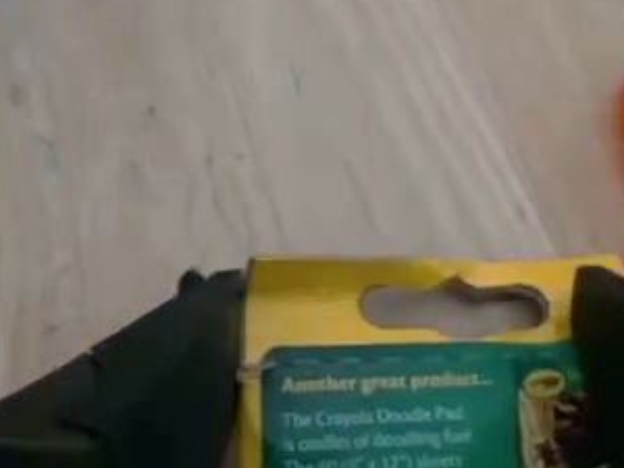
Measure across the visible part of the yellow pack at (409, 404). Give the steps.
True size ~ 4.7 cm
Edges: (242, 405), (585, 403)
Size in pixels = sqrt((585 - 242)**2 + (405 - 403)**2) = 343 px
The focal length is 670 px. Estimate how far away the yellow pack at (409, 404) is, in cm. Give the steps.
Distance = focal length * true size / size in pixels = 670 * 4.7 / 343 = 9.2 cm
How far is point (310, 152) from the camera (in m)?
0.113
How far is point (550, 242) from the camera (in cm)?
11.7
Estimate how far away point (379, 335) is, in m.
0.093
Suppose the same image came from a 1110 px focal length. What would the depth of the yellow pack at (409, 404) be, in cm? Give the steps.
Distance = focal length * true size / size in pixels = 1110 * 4.7 / 343 = 15.2 cm
